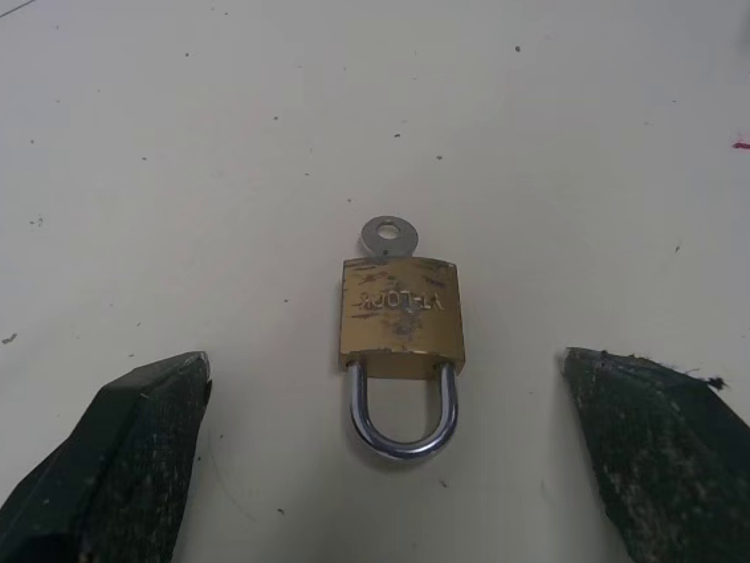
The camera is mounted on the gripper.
Please tell me the depth of the padlock as seen from the camera.
[A] 58 mm [B] 99 mm
-> B
How wide is the padlock from the gripper's point of view?
[A] 23 mm [B] 36 mm [C] 56 mm [D] 87 mm
-> A
